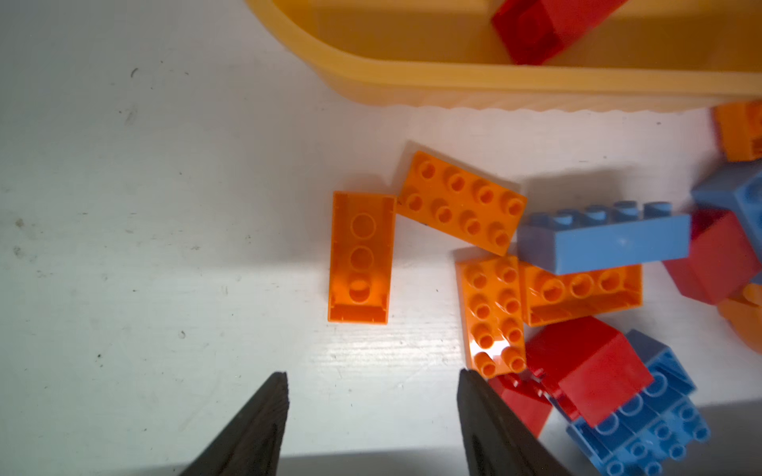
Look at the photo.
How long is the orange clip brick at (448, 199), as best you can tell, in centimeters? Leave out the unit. 6.3
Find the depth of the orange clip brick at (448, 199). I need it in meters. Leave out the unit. 0.138
